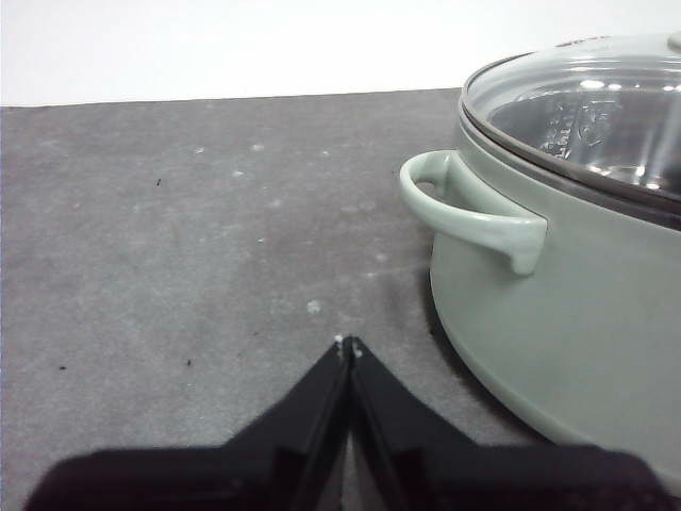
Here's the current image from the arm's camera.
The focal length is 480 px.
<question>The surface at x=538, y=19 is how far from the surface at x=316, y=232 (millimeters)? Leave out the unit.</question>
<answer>541</answer>
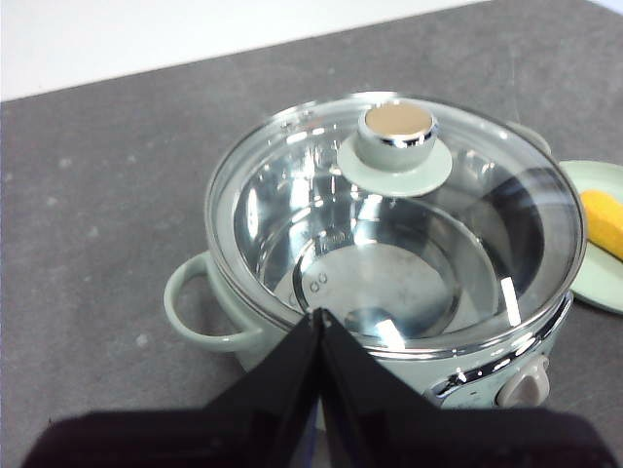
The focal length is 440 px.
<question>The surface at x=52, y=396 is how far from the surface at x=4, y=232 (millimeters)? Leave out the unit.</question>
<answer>218</answer>
